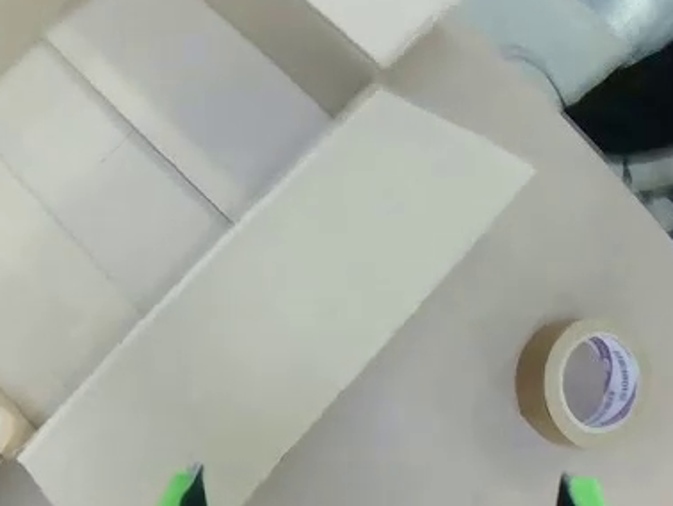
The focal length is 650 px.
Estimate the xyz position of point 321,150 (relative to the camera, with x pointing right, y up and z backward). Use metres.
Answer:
(-0.010, 0.067, -0.412)

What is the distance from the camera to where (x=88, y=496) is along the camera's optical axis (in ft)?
1.13

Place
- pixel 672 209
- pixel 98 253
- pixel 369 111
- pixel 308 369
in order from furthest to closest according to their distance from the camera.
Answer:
pixel 672 209 → pixel 98 253 → pixel 369 111 → pixel 308 369

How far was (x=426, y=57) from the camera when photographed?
553mm

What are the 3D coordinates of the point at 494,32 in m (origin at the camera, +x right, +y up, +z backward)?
(0.422, 0.601, -1.619)

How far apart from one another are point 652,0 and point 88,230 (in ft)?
6.49

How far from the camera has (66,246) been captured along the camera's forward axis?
462 mm

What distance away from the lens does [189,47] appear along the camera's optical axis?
1.665 feet

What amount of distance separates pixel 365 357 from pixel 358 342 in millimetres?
10

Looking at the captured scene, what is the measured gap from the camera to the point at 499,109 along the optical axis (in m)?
0.56

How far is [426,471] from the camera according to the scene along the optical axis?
488 mm

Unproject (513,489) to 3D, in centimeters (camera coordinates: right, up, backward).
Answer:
(15.1, -19.9, -49.9)

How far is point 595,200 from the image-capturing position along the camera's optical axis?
1.843 ft

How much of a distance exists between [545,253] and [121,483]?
39.5 centimetres

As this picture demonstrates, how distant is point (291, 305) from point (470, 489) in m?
0.25

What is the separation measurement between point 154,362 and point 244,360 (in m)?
0.06

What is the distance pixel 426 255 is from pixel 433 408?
0.19 m

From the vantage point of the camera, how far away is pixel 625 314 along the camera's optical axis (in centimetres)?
54.8

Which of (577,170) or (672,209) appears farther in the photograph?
(672,209)

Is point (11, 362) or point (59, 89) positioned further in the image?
point (59, 89)

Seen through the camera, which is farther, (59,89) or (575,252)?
(575,252)

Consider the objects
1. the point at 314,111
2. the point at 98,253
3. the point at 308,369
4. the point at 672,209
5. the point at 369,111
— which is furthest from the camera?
the point at 672,209

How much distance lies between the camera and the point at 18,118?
471mm
